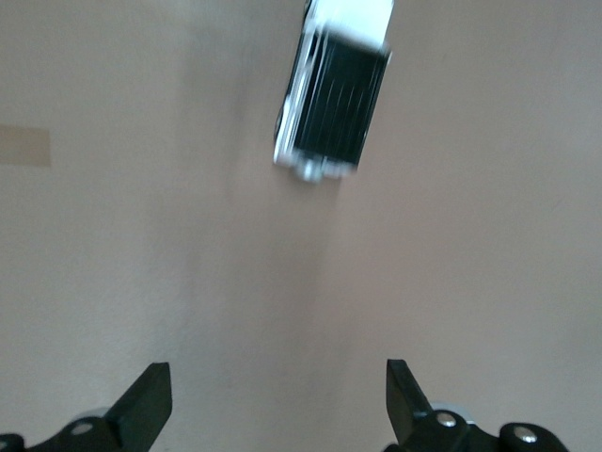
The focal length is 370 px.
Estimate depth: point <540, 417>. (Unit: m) 0.399 m
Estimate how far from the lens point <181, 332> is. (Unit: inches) 10.8 in
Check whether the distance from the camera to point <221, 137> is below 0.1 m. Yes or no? no
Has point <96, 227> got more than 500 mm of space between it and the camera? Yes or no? no
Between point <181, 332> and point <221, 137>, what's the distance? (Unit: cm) 14.8 cm
